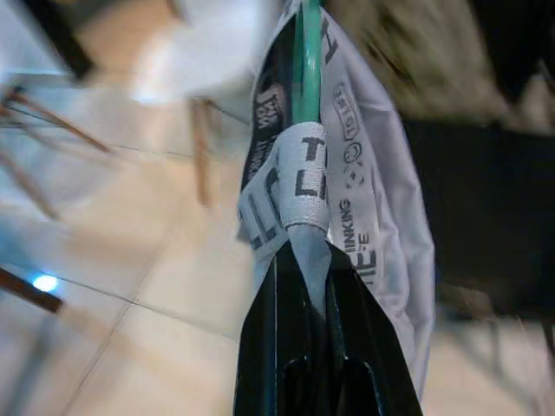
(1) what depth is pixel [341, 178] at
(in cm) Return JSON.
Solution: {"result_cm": 15.1}
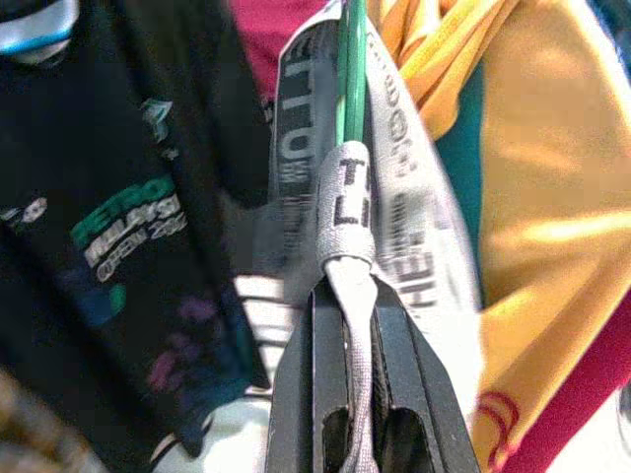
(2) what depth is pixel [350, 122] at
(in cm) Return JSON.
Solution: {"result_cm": 11.6}
